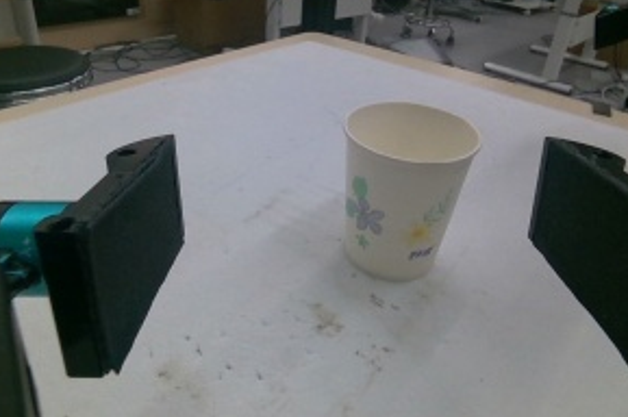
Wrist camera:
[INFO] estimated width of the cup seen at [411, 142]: 57 mm
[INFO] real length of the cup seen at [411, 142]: 98 mm
